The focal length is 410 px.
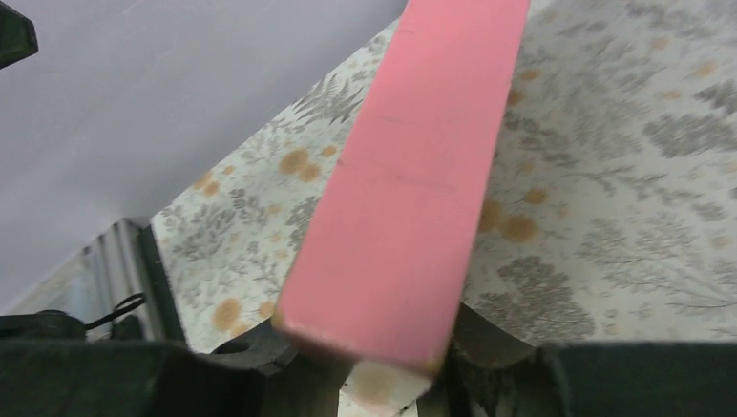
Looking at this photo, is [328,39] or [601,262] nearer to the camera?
[601,262]

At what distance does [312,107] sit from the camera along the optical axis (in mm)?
626

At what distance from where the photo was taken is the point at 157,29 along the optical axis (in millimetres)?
555

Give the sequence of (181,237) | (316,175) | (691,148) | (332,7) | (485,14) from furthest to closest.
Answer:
1. (332,7)
2. (181,237)
3. (316,175)
4. (691,148)
5. (485,14)

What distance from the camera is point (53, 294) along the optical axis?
0.64 meters

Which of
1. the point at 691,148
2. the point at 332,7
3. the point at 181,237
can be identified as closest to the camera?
the point at 691,148

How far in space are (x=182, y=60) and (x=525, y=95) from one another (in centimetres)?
46.5

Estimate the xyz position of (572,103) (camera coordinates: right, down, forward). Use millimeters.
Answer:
(218, -112, 435)

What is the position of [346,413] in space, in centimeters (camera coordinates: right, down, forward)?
(-1.9, 17.9, 35.4)

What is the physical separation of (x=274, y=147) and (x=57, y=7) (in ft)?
0.96

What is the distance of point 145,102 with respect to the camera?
0.60 meters

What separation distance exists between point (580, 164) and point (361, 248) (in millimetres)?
381

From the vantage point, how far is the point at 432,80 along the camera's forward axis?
0.10m

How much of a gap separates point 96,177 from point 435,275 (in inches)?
27.02

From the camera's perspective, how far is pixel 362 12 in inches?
27.18

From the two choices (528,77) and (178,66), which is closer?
(528,77)

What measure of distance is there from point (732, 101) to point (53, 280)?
35.51 inches

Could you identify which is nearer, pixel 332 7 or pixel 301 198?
pixel 301 198

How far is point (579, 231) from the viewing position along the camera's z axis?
35.6cm

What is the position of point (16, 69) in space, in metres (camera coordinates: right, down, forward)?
(-0.419, -0.166, 0.505)

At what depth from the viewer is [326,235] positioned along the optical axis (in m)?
0.08

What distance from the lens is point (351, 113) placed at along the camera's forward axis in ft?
1.90

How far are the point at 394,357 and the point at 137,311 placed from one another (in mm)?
562
